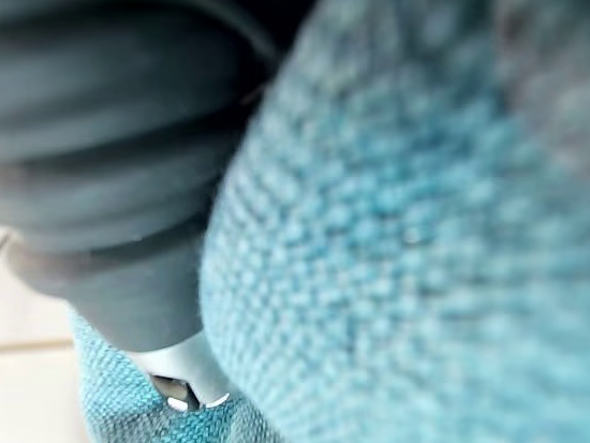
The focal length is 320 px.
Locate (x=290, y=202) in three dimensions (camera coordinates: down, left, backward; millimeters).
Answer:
(-3, 1, -48)

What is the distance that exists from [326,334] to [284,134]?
30 millimetres

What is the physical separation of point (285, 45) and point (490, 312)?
1.80 inches

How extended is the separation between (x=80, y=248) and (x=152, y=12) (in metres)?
0.045

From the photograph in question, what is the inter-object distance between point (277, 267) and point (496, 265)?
2.9 centimetres

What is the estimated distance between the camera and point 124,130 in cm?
5.0

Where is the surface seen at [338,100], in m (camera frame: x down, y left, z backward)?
(-0.016, -0.006, -0.043)

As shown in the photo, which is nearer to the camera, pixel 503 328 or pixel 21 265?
pixel 503 328

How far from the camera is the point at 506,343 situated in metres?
0.039

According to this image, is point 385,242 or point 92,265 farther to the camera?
point 92,265

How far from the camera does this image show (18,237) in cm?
6.2

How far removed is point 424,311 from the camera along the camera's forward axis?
42 millimetres

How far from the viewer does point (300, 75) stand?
0.046 meters

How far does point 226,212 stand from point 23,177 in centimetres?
3.2

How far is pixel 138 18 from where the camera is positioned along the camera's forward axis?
0.141 ft

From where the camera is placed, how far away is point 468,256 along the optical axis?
0.040m

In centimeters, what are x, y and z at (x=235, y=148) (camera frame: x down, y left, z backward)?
(-1.3, 1.0, -5.8)

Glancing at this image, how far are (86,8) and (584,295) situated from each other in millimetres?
66

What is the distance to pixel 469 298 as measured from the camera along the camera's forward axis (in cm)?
4.0

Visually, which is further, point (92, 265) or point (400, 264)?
point (92, 265)

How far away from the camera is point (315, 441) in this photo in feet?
0.189
